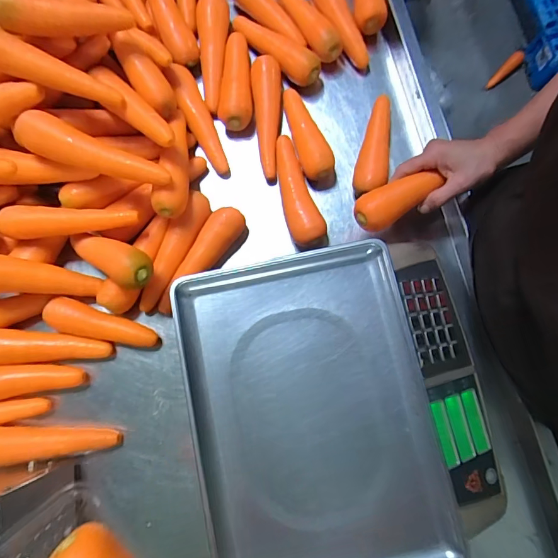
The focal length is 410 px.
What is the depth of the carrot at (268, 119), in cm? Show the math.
Endpoints: (267, 55), (267, 182)
Actual size ≈ 18.7 cm
Size in the image = 182 - 55 = 127 px
Depth = focal length * actual size / size in the image = 410 * 18.7 / 127 = 60.4 cm
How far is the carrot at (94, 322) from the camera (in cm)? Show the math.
Endpoints: (43, 308), (157, 346)
Actual size ≈ 15.8 cm
Size in the image = sqrt((157 - 43)^2 + (346 - 308)^2) = 120 px
Depth = focal length * actual size / size in the image = 410 * 15.8 / 120 = 54.0 cm
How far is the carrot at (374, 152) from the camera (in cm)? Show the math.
Endpoints: (382, 94), (367, 192)
Actual size ≈ 14.1 cm
Size in the image = sqrt((382 - 367)^2 + (192 - 94)^2) = 99 px
Depth = focal length * actual size / size in the image = 410 * 14.1 / 99 = 58.4 cm
